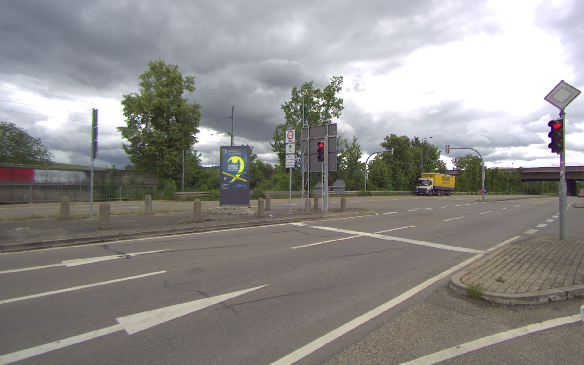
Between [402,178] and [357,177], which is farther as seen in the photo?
[402,178]

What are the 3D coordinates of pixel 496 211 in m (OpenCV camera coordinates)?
(11.58, 1.61, 17.64)

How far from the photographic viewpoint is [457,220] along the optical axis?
13143mm

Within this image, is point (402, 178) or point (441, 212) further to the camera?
point (402, 178)

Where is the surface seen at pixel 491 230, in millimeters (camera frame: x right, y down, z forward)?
(6859, 1577, 10681)

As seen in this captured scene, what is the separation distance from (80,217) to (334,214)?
380 inches

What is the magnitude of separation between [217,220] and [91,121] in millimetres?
5850

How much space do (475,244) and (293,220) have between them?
20.2 feet

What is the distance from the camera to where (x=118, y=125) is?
23039 millimetres

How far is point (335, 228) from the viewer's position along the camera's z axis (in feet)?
33.3

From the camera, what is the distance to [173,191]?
875 inches

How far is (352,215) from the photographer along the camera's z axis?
1408 centimetres

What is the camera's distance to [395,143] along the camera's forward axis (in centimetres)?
5314

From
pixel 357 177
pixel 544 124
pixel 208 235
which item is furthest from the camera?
pixel 357 177

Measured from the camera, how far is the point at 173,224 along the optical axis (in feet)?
30.3

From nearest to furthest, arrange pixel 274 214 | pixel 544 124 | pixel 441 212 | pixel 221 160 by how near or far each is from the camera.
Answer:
pixel 544 124 < pixel 274 214 < pixel 221 160 < pixel 441 212

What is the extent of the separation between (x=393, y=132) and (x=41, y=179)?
48.5 meters

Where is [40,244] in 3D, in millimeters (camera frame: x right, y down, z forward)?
(-5467, 1294, 6798)

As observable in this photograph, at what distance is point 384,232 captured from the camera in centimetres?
932

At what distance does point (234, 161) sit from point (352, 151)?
3497 cm

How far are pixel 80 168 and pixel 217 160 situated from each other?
17.5 metres

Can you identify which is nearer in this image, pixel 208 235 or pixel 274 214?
pixel 208 235

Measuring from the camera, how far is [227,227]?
32.3ft
